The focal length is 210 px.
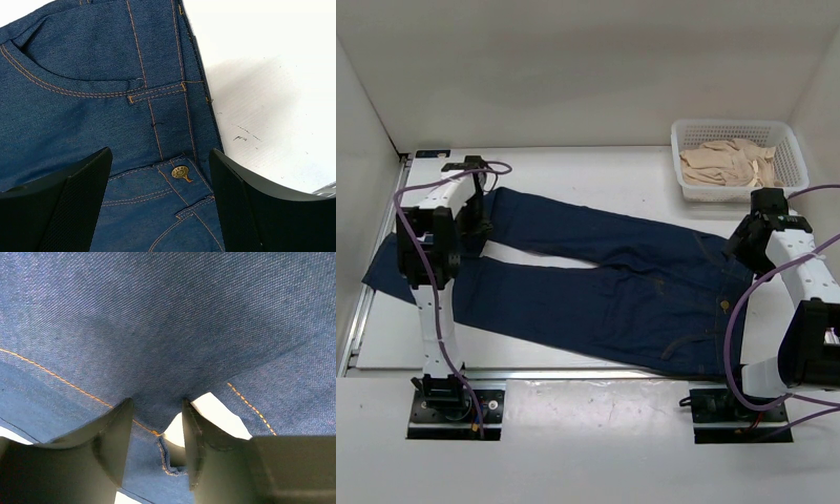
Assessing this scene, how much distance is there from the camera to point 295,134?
230 mm

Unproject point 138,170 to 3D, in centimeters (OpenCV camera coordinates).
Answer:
(-3.6, 5.0, 25.0)

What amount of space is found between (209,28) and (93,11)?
10.6 cm

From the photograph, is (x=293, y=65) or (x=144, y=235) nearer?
(x=293, y=65)

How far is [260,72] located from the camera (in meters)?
0.203

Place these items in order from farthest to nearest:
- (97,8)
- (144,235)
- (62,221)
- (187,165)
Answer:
(144,235) → (187,165) → (97,8) → (62,221)

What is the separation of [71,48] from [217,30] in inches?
5.39

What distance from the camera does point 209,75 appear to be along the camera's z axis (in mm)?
207

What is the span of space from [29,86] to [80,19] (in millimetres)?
79

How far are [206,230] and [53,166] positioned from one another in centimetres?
22.5

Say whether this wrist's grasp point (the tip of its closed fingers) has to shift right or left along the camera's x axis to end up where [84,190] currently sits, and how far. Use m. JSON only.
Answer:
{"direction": "left", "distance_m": 0.036}

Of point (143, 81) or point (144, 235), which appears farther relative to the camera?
point (144, 235)

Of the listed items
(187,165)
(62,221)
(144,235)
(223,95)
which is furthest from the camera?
(144,235)

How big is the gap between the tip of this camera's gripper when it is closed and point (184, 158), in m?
0.090

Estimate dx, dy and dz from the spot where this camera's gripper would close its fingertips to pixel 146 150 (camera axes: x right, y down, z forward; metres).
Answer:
(-0.019, 0.009, 0.090)

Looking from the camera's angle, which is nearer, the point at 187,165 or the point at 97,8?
the point at 97,8

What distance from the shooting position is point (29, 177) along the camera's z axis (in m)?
0.262

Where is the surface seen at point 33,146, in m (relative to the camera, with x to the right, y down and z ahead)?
(-0.152, 0.020, 0.231)

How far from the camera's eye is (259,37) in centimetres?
19.0

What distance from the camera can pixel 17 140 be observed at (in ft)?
0.718

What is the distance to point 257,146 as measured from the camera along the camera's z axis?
23.8cm

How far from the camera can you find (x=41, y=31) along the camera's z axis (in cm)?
19.0

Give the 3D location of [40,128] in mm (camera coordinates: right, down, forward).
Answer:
(-135, -1, 216)

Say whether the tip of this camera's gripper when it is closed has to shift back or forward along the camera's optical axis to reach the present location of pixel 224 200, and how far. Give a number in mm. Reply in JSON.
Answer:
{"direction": "back", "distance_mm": 40}

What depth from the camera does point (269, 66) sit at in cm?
20.0

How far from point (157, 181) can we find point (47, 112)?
0.472ft

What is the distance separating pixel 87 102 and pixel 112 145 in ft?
0.186
